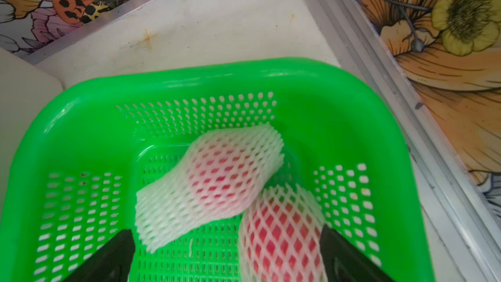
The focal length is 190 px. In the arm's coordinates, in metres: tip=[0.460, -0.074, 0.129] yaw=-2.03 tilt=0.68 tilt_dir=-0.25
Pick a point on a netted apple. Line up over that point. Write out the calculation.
Netted apple: at (219, 176)
Where the gripper would land: (241, 211)
Gap right in the picture ≈ -0.015 m
Gap up in the picture ≈ 0.026 m
Picture right, in the arm's axes = (cos(yaw), sin(yaw)) = (cos(-2.03), sin(-2.03)) = (-0.443, -0.896)
Picture up, in the arm's axes = (-sin(yaw), cos(yaw)) = (0.896, -0.443)
Move = gap right × picture right + gap up × picture up = -0.015 × (-0.443, -0.896) + 0.026 × (0.896, -0.443) = (0.030, 0.002) m
New position = tip + move = (0.460, -0.074) + (0.030, 0.002) = (0.490, -0.072) m
Distance to move = √(0.030² + 0.002²) = 0.030 m
Lined up already (within 0.02 m)? 0.030 ≥ 0.02, so no
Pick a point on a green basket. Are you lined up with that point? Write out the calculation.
Green basket: at (330, 86)
Where the gripper would land: (241, 211)
Gap right in the picture ≈ 0.062 m
Gap up in the picture ≈ 0.080 m
Picture right, in the arm's axes = (cos(yaw), sin(yaw)) = (cos(-2.03), sin(-2.03)) = (-0.443, -0.896)
Picture up, in the arm's axes = (-sin(yaw), cos(yaw)) = (0.896, -0.443)
Move = gap right × picture right + gap up × picture up = 0.062 × (-0.443, -0.896) + 0.080 × (0.896, -0.443) = (0.044, -0.091) m
New position = tip + move = (0.460, -0.074) + (0.044, -0.091) = (0.504, -0.165) m
Distance to move = √(0.044² + (-0.091)²) = 0.101 m
Lined up (within 0.02 m)? 0.101 ≥ 0.02, so no
